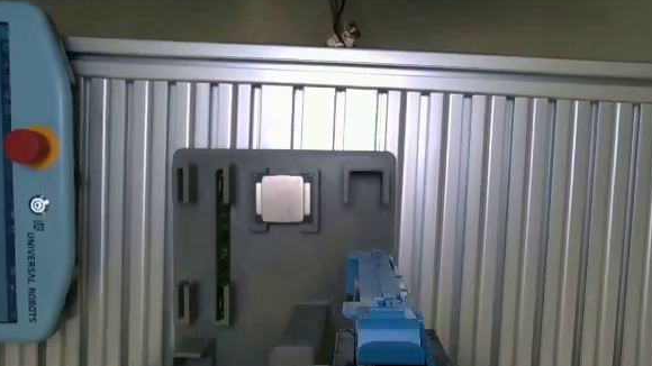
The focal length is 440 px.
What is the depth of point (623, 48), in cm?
123.1
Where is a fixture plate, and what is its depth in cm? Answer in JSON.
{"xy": [208, 272], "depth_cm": 41.1}
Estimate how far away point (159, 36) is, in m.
1.220
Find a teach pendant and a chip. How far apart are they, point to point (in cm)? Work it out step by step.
Teach pendant: pixel (27, 170), depth ≈ 37.3 cm
Chip: pixel (283, 200), depth ≈ 39.5 cm
Gap in the image plane ≈ 21.8 cm
Depth gap = 39.5 - 37.3 = 2.2 cm
Distance = √(gap in the image plane² + depth gap²) = √(21.8² + 2.2²) = 21.9 cm
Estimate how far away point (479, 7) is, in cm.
121.9
